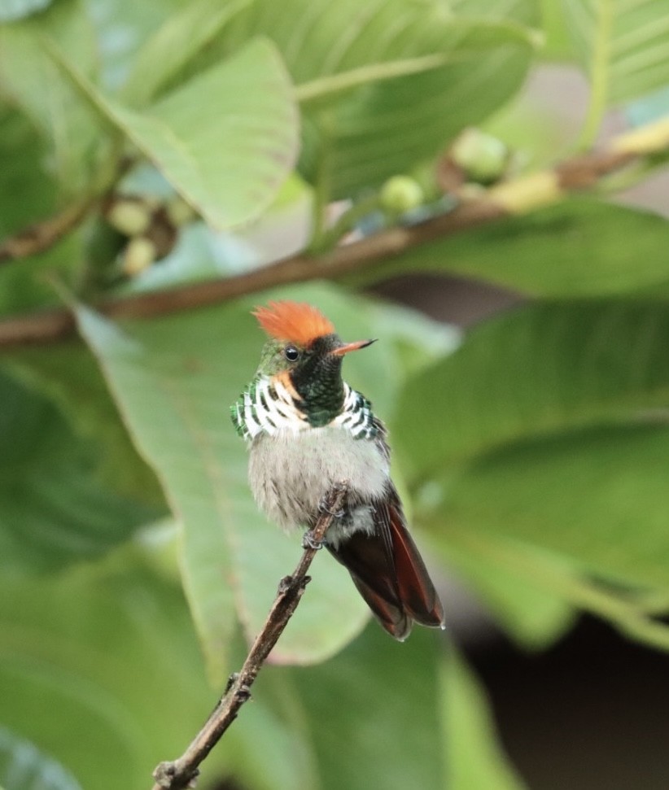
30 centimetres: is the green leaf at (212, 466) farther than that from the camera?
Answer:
yes
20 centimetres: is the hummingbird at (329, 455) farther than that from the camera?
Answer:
yes
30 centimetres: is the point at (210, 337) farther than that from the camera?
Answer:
yes
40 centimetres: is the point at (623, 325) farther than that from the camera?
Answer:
yes
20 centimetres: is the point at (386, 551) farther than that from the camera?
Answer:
yes
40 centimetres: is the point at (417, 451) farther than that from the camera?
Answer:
yes
